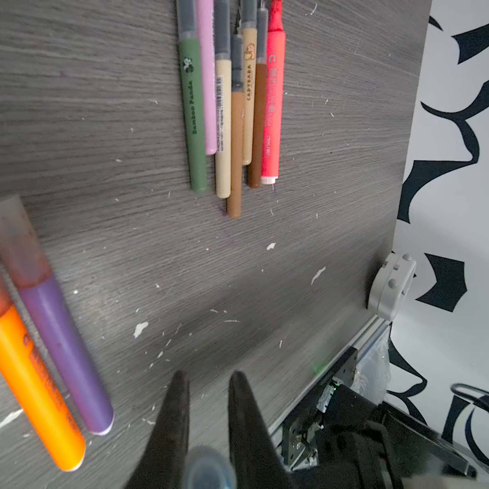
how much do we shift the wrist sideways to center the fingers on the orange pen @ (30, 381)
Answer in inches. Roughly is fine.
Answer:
left 3 inches
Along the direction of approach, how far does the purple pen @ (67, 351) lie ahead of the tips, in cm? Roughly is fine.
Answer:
4 centimetres
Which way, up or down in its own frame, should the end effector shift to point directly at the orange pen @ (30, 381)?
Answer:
down
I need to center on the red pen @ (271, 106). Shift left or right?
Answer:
right
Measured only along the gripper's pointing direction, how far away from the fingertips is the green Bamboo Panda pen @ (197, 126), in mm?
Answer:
112 millimetres
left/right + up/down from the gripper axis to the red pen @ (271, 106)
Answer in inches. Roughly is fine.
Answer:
right 2 inches / up 3 inches
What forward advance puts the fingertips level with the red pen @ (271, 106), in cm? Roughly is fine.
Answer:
16 centimetres
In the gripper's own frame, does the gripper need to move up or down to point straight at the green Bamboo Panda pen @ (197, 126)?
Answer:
up
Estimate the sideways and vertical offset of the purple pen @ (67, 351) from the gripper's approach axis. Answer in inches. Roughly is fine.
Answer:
left 3 inches / down 1 inch
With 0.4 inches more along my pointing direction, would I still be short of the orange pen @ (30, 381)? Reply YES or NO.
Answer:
YES
